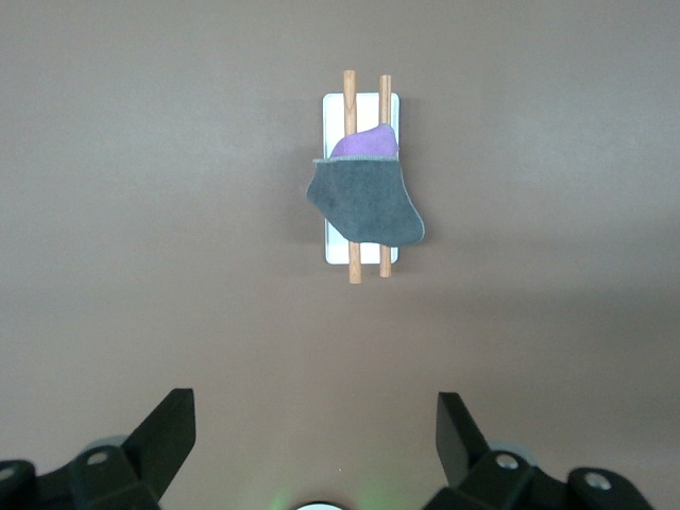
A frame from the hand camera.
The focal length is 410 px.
For my depth test, please say which of the towel at (368, 202) and the rack at (335, 116) is the farther object.
Answer: rack
Depth reading at the surface at (32, 414)? Give it in mm. Number only.
Answer: 671
From the camera, how far is the surface at (253, 234)? Give it in mm. Number only.
Answer: 618
